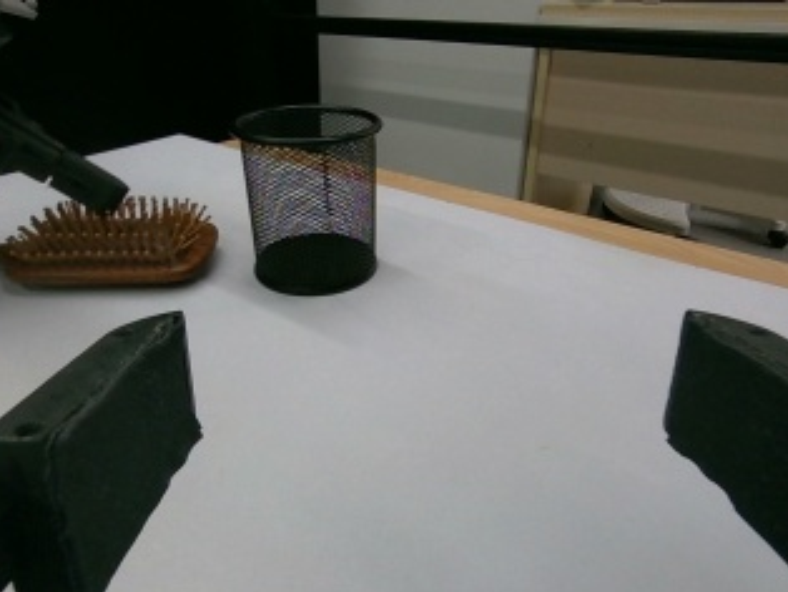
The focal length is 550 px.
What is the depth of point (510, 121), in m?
1.468
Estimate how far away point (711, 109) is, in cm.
120.9
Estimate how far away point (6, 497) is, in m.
0.060
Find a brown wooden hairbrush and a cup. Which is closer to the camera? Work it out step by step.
Brown wooden hairbrush: pixel (139, 244), depth ≈ 35.2 cm
Cup: pixel (307, 144), depth ≈ 28.9 cm
Compare the depths: 28.9 < 35.2
Closer to the camera: cup
